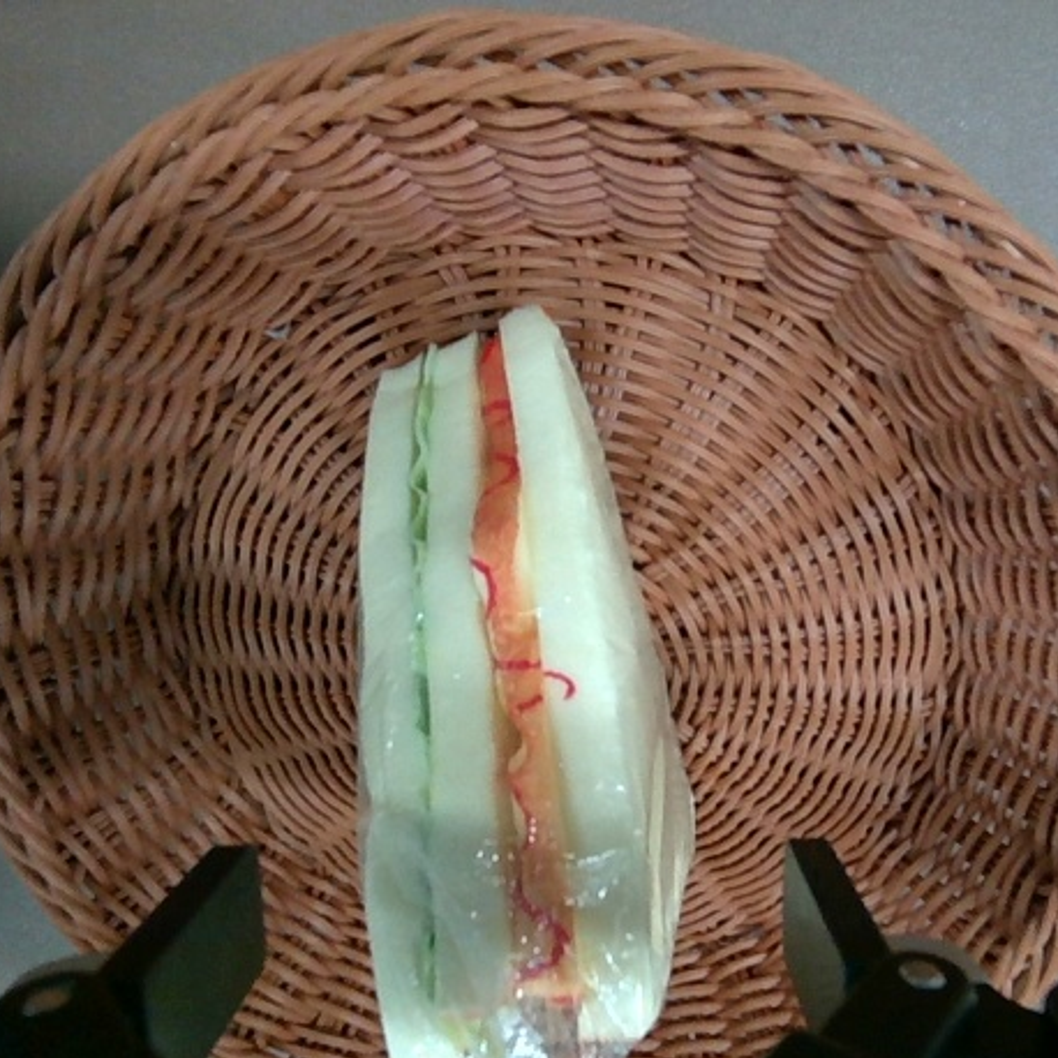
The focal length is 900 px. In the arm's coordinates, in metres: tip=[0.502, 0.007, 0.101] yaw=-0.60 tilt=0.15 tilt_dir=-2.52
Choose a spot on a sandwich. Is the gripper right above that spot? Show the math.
Sandwich: pixel (507, 740)
Where the gripper would land: (572, 853)
Offset right in the picture ≈ -0.010 m
Offset up in the picture ≈ 0.023 m
Picture right, in the arm's axes = (cos(yaw), sin(yaw)) = (cos(-0.60), sin(-0.60)) = (0.825, -0.565)
Picture up, in the arm's axes = (-sin(yaw), cos(yaw)) = (0.565, 0.825)
Move = offset right × picture right + offset up × picture up = -0.010 × (0.825, -0.565) + 0.023 × (0.565, 0.825) = (0.005, 0.025) m
Goal = tip + move = (0.502, 0.007) + (0.005, 0.025) = (0.507, 0.032) m
Length of the move = √(0.005² + 0.025²) = 0.025 m
Lined up (within 0.02 m)? 0.025 ≥ 0.02, so no
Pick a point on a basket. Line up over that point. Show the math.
Basket: pixel (913, 578)
Where the gripper would land: (572, 853)
Offset right in the picture ≈ 0.082 m
Offset up in the picture ≈ 0.024 m
Picture right, in the arm's axes = (cos(yaw), sin(yaw)) = (cos(-0.60), sin(-0.60)) = (0.825, -0.565)
Picture up, in the arm's axes = (-sin(yaw), cos(yaw)) = (0.565, 0.825)
Move = offset right × picture right + offset up × picture up = 0.082 × (0.825, -0.565) + 0.024 × (0.565, 0.825) = (0.081, -0.027) m
Goal = tip + move = (0.502, 0.007) + (0.081, -0.027) = (0.583, -0.020) m
Length of the move = √(0.081² + (-0.027)²) = 0.085 m
Lined up to begin with (within 0.02 m)? 0.085 ≥ 0.02, so no
